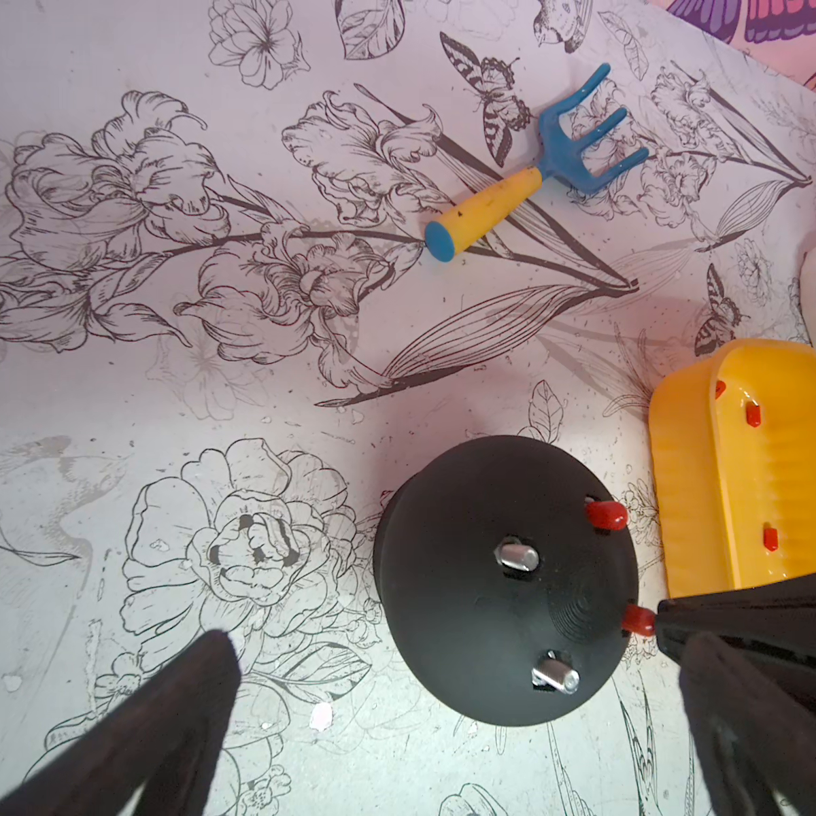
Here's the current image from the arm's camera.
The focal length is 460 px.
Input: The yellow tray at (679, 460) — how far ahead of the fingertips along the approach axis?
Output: 20.6 centimetres
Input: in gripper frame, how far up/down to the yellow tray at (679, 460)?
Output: Down 9.1 centimetres
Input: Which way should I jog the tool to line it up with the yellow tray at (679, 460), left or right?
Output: Right
